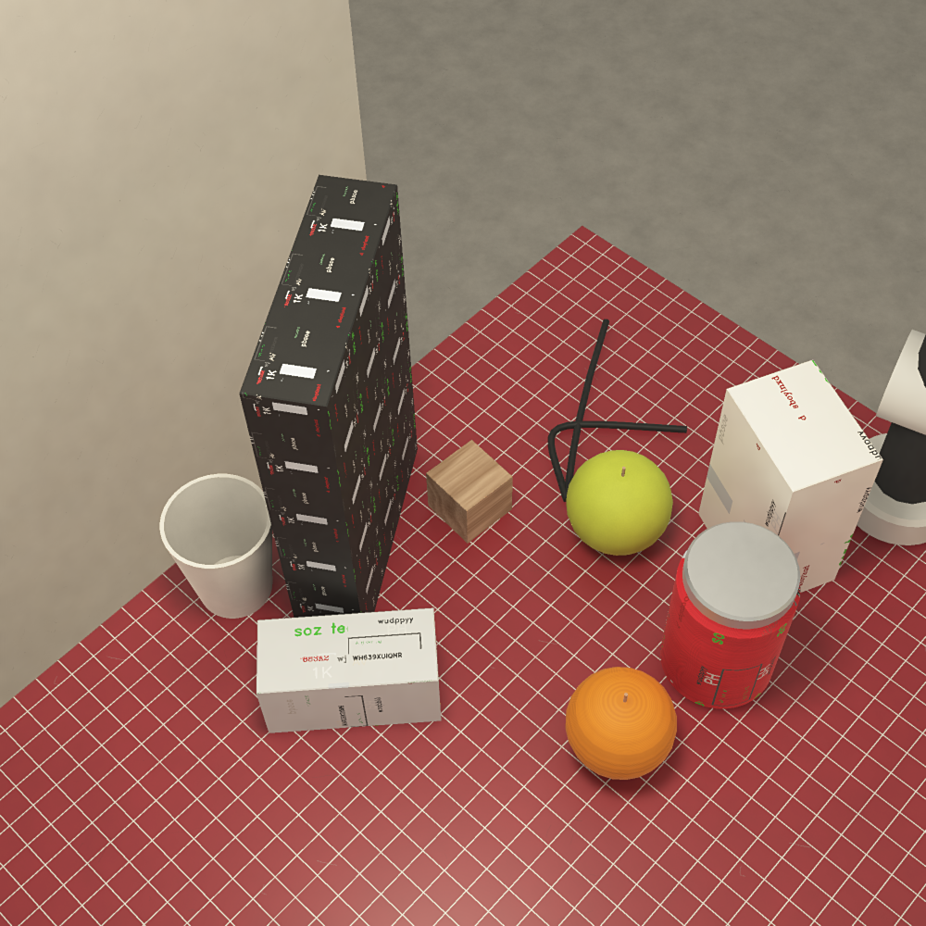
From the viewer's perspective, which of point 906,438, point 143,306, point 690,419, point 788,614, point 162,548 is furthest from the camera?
point 162,548

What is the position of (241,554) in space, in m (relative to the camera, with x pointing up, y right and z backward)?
(-0.073, -0.176, -1.108)

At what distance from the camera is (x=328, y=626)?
99.9 centimetres

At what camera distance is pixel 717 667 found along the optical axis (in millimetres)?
973

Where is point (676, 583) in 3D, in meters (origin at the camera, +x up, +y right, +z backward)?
(-0.083, 0.147, -0.959)

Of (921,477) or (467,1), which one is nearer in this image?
(921,477)

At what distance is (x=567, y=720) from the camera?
0.981 m

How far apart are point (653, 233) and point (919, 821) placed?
1.748 meters

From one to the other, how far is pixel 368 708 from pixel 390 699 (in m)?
0.021

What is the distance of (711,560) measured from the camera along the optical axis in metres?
0.945

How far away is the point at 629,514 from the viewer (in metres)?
1.051

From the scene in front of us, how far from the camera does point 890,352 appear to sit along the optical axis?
2.421 metres

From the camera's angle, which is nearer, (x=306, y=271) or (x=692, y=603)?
(x=306, y=271)

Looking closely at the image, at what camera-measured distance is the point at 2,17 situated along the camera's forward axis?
108.1 centimetres

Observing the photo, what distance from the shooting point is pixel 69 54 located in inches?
45.35

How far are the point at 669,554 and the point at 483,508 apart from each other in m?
0.153

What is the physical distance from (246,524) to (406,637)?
0.557ft

